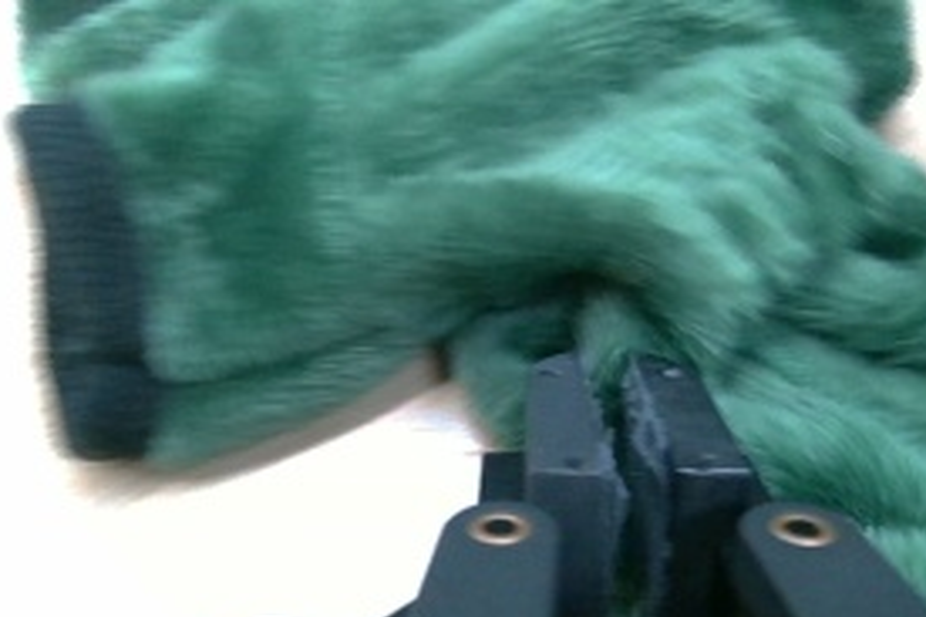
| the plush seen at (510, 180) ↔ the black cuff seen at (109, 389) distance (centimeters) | 6.3 |
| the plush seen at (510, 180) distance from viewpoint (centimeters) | 10.3 |
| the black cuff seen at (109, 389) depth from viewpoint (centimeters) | 10.1 |
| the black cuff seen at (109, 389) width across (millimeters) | 13 |
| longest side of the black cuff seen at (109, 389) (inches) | 1.9 |
